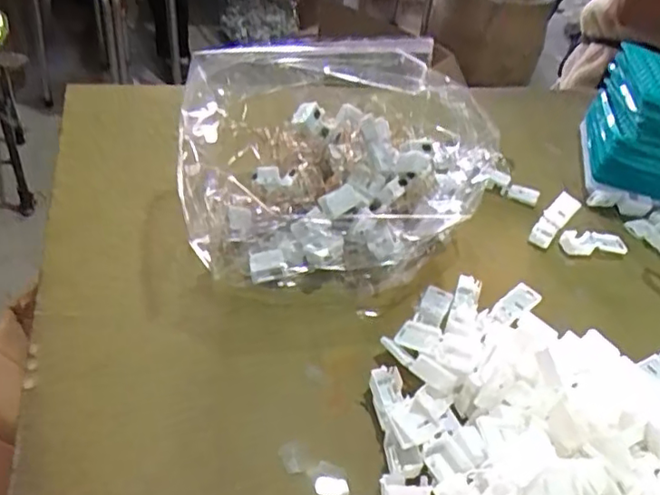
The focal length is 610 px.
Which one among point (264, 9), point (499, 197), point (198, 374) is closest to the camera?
point (198, 374)

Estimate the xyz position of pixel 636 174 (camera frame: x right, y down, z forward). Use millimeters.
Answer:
(289, -69, 576)

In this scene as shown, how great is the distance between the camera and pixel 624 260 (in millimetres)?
522

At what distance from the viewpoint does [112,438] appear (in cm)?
34.6

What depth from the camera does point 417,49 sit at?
470 mm

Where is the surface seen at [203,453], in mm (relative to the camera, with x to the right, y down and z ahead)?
(-71, 116, 346)

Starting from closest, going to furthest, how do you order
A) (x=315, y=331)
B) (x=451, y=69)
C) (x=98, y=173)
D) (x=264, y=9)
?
(x=315, y=331)
(x=98, y=173)
(x=451, y=69)
(x=264, y=9)

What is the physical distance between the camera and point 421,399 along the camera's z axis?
0.37 meters

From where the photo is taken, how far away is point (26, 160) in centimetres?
169.8

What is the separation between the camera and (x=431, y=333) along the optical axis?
41.1 cm

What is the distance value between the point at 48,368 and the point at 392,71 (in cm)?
32.8

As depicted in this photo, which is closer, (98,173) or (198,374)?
(198,374)

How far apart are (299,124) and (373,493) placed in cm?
29.3

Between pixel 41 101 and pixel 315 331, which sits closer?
pixel 315 331

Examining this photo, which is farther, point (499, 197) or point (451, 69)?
point (451, 69)

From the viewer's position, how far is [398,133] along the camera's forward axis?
529 mm

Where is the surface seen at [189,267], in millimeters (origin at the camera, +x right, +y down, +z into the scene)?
(-102, 15, 447)

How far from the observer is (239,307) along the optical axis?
0.43 meters

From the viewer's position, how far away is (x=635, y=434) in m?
0.35

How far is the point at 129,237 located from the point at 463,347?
0.26 metres

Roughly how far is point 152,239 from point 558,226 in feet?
1.11

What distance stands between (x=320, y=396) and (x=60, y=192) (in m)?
0.26

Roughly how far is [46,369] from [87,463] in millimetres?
70
